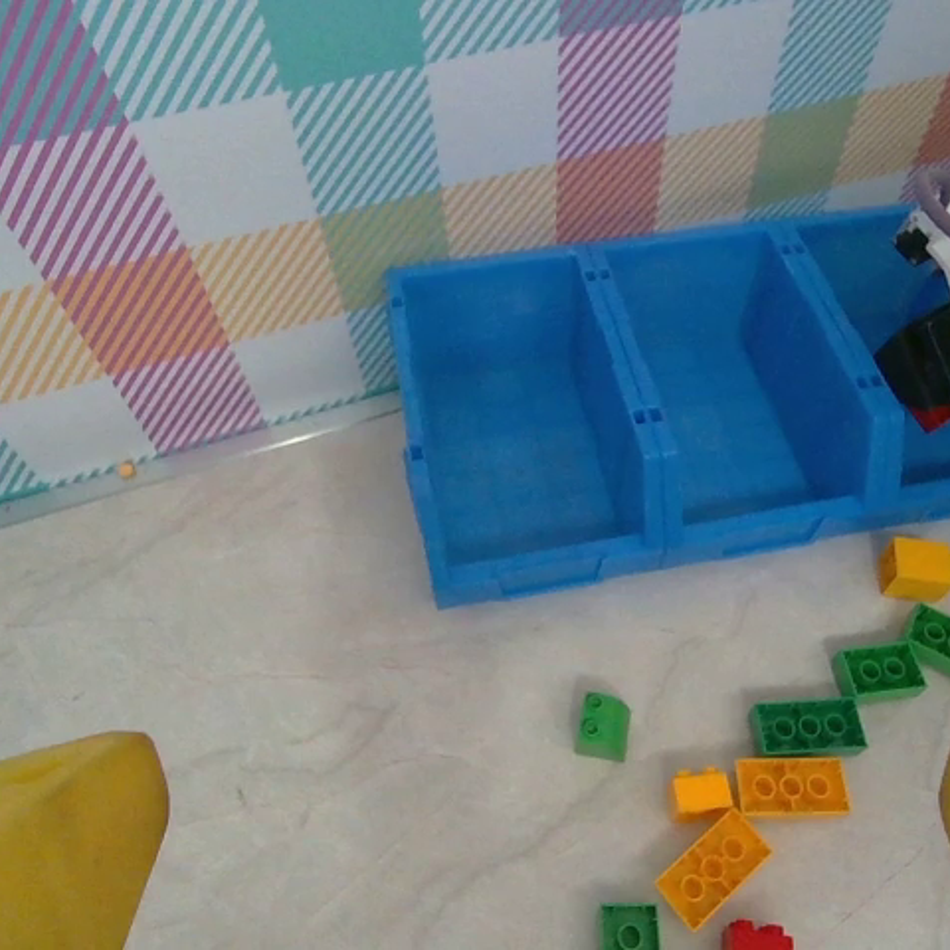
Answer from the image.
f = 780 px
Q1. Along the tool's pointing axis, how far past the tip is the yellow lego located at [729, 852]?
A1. 23.3 centimetres

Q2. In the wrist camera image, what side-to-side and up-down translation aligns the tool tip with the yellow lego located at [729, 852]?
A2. right: 10.5 centimetres; down: 31.1 centimetres

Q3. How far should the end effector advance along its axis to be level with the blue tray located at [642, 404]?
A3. 40.4 centimetres

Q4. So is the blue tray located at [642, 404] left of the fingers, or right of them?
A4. right

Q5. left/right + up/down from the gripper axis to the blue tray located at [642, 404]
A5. right: 6.3 centimetres; down: 10.6 centimetres

